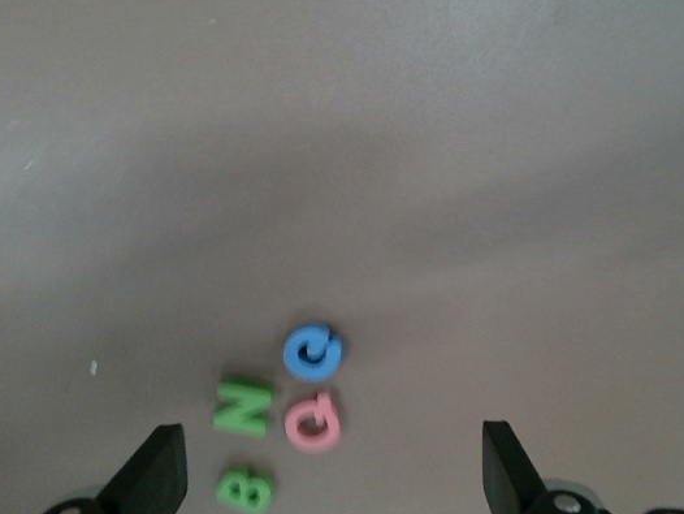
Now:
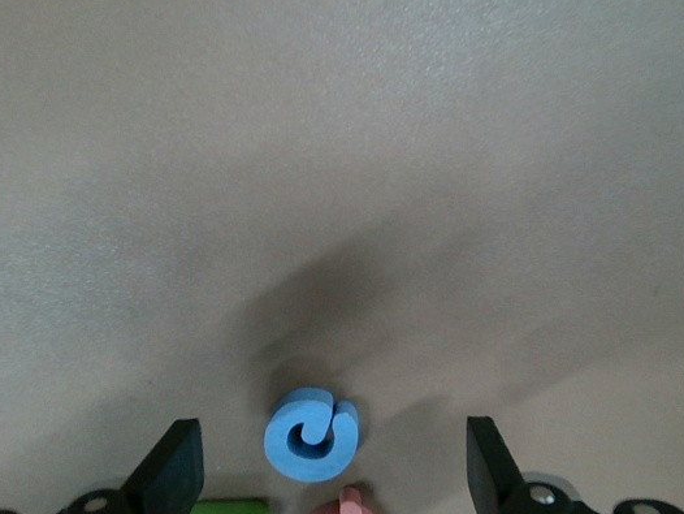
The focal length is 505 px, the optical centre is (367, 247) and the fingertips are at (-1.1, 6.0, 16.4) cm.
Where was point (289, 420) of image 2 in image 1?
[300, 338]
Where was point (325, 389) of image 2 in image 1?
[324, 325]
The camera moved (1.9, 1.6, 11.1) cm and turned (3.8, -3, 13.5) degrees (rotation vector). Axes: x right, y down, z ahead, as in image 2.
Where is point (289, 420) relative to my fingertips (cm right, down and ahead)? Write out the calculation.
Same point in image 1: (300, 338)
Lens distortion: small
With the camera's turn undone = (300, 338) rotated by (-3.8, 3, -13.5) degrees = (353, 383)
Parallax in x = 353 - 289 = 64 px
Pixels from centre = 353 - 367 = -14 px
Depth = (focal length × move right - pixels from centre × move ahead) / parallax = (505 × 1.9 - (-14) × 11.1) / 64 = (959.5 - (-155.4)) / 64 = 1114.9 / 64 = 17.4 cm
Right of the camera = (x - centre x) × depth / focal length = (289 - 367) × 17.4 / 505 = -2.7 cm
Down from the camera = (y - centre y) × depth / focal length = (420 - 247) × 17.4 / 505 = 6.0 cm
From the fingertips = (right, down, depth) - fingertips = (-2.7, 6.0, 17.4) - (-1.1, 6.0, 16.4) = (-1.6, 0.0, 1.0) cm
Between the fingers? maybe
